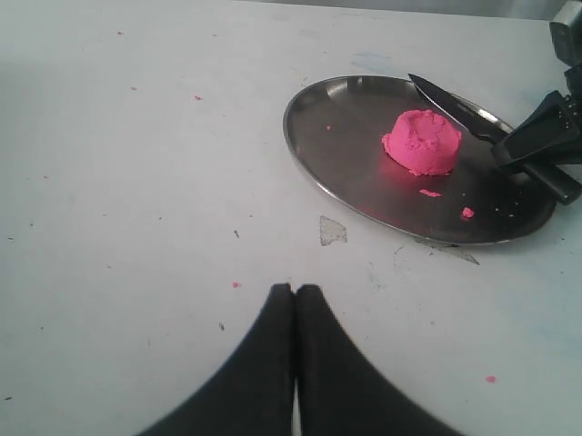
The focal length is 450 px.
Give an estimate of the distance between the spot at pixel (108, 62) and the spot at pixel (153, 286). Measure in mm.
305 millimetres.
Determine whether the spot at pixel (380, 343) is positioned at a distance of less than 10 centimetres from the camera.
No.
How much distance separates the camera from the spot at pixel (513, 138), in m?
0.402 metres.
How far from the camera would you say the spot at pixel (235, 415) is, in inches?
2.5 inches.
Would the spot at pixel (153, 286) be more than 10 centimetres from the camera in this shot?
Yes.
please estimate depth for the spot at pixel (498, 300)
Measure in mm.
321 millimetres.
